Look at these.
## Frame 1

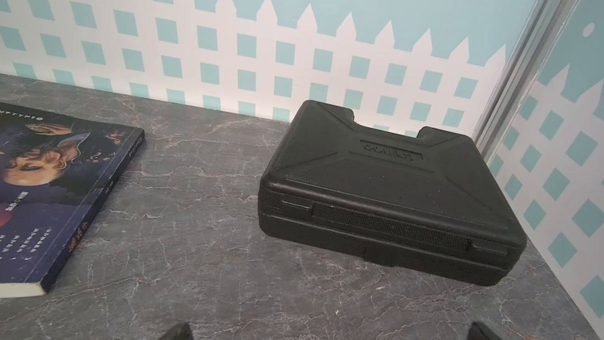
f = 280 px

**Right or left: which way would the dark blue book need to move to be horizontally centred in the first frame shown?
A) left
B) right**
B) right

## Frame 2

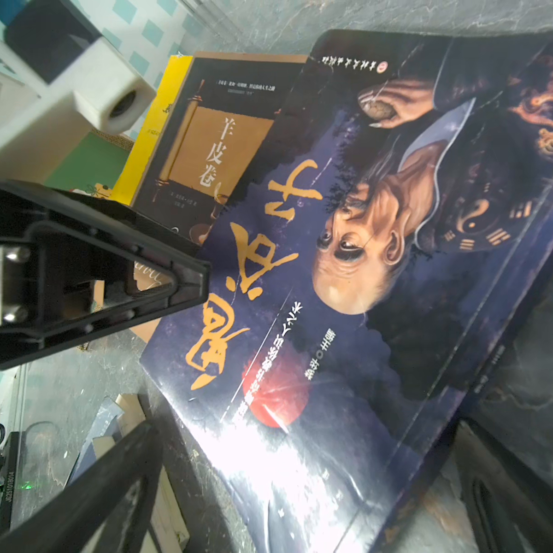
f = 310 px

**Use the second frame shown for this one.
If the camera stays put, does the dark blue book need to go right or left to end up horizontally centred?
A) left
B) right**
A) left

